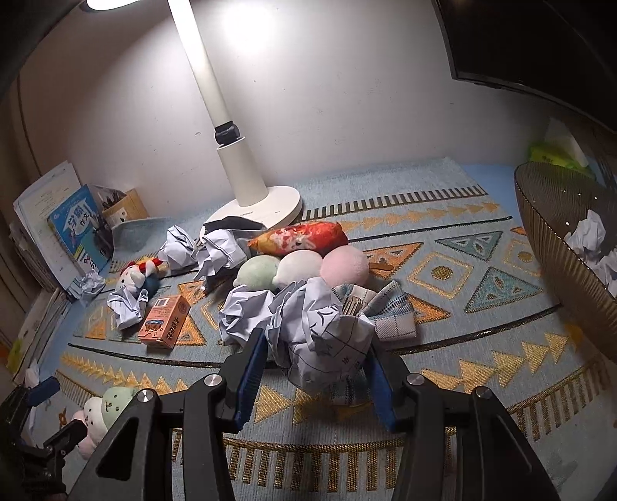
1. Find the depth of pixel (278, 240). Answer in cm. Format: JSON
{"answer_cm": 20.2}
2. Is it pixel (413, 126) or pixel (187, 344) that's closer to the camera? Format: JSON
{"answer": "pixel (187, 344)"}
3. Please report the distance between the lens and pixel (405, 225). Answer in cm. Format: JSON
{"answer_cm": 23.7}
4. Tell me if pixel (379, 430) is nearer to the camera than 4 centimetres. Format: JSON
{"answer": false}
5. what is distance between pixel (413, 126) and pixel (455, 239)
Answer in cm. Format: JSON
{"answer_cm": 22.2}
